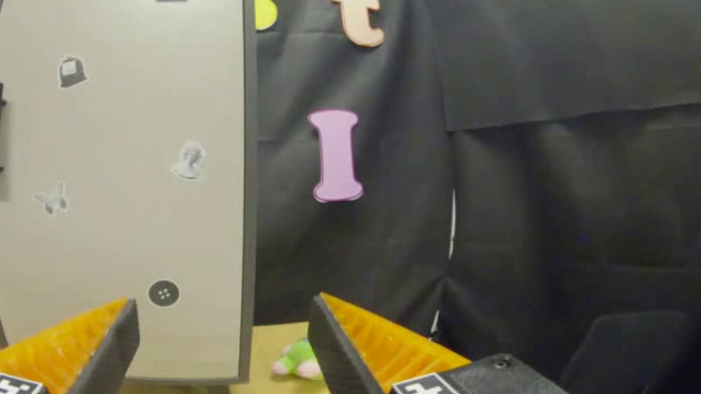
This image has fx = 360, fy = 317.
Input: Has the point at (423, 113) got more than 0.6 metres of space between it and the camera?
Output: yes
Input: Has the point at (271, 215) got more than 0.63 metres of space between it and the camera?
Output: yes
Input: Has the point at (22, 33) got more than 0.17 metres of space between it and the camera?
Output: yes
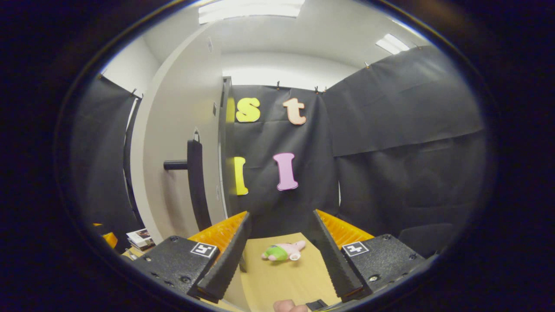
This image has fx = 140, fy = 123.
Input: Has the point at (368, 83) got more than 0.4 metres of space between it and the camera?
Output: yes
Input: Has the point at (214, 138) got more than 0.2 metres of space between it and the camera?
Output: yes
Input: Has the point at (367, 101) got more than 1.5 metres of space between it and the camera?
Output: no
